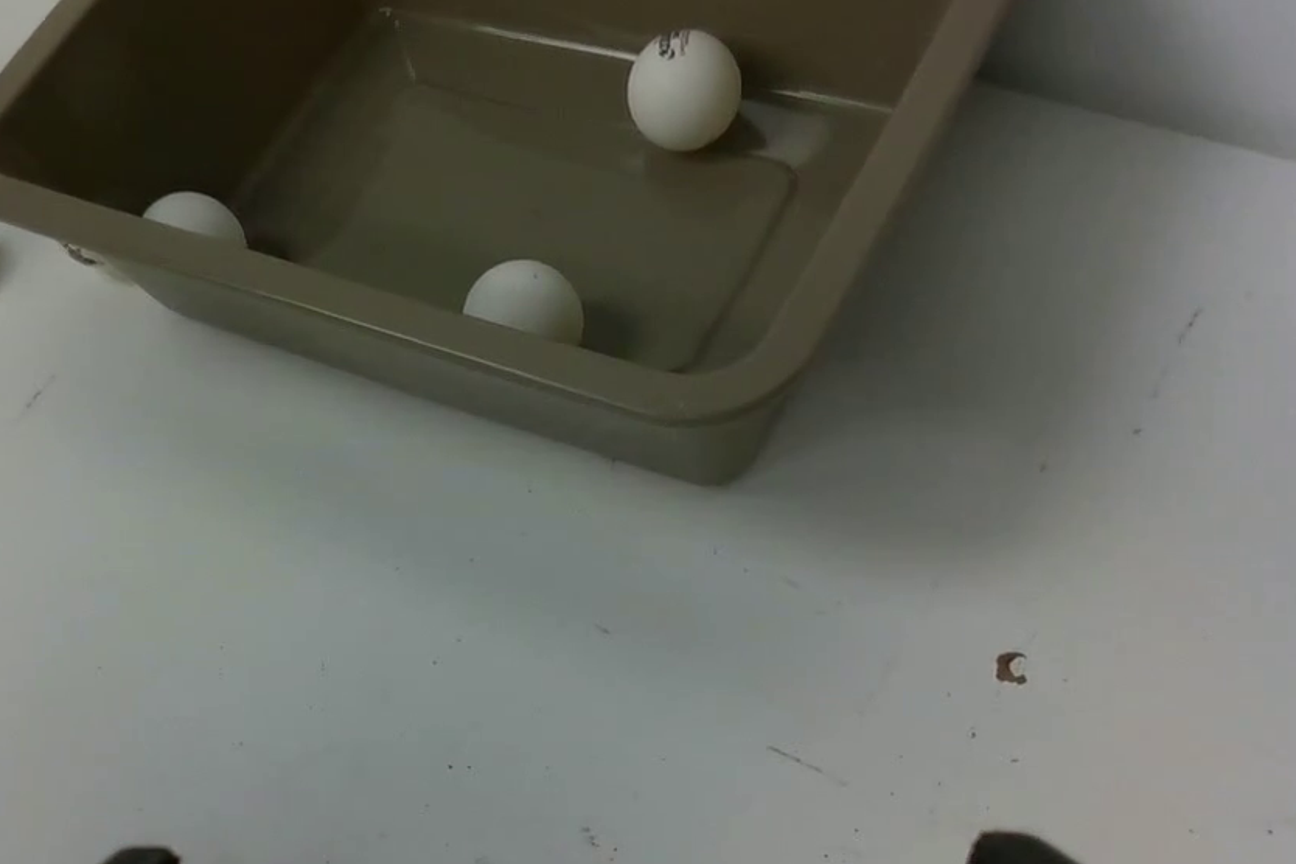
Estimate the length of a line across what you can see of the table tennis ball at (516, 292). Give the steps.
True size ~ 3.6 cm
Edge pixels: (477, 281), (583, 311)
Apparent size = sqrt((583 - 477)**2 + (311 - 281)**2) = 110 px
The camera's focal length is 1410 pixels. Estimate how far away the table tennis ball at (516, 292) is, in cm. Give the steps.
Depth = focal length * true size / apparent size = 1410 * 3.6 / 110 = 46.1 cm
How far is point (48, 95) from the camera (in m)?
0.488
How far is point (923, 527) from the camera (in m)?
0.432
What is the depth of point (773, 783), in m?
0.401
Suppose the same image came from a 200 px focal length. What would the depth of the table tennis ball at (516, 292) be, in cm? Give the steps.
Depth = focal length * true size / apparent size = 200 * 3.6 / 110 = 6.5 cm
